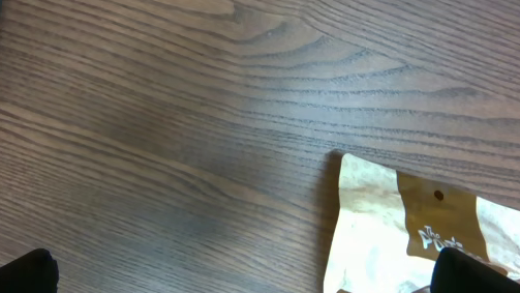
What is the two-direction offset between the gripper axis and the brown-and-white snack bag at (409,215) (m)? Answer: Right: 0.119 metres, then down: 0.068 metres.
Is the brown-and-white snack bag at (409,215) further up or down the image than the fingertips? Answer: Up.
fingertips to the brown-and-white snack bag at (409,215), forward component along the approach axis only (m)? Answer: Around 0.114 metres.
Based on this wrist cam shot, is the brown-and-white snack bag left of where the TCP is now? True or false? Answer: False.
